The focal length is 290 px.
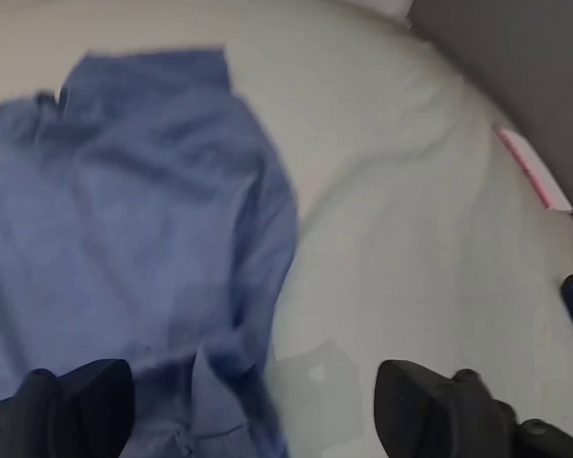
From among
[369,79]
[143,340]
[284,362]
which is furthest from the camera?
[369,79]

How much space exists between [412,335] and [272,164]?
0.15 metres

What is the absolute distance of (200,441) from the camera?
0.10 m

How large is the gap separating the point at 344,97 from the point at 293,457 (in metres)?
0.35

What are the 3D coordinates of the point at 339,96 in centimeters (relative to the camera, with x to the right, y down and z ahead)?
(6.5, -15.6, 31.9)

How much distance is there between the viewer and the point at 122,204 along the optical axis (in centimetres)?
16.3

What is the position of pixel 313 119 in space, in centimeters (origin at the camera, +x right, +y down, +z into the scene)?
(2.8, -10.8, 27.4)

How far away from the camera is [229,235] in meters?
0.16

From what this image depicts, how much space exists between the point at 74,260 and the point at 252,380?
0.395 feet

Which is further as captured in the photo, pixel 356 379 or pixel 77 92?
pixel 77 92

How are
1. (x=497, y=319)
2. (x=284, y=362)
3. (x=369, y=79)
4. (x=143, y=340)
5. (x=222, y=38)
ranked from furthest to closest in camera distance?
(x=369, y=79) → (x=222, y=38) → (x=497, y=319) → (x=284, y=362) → (x=143, y=340)

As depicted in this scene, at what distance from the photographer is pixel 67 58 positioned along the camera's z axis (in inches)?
9.97

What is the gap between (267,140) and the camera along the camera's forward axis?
22.5cm

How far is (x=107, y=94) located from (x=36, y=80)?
5.99 inches

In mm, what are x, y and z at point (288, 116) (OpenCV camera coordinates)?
(3, -108, 266)

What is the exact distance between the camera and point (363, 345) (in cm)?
16.1

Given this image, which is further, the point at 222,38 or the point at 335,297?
the point at 222,38

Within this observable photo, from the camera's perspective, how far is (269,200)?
189mm

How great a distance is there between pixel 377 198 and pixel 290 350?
144mm

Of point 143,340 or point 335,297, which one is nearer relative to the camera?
point 143,340

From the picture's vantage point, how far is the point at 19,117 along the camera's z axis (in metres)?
0.17

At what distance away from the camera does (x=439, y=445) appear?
0.06m

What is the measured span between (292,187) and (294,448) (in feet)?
0.54
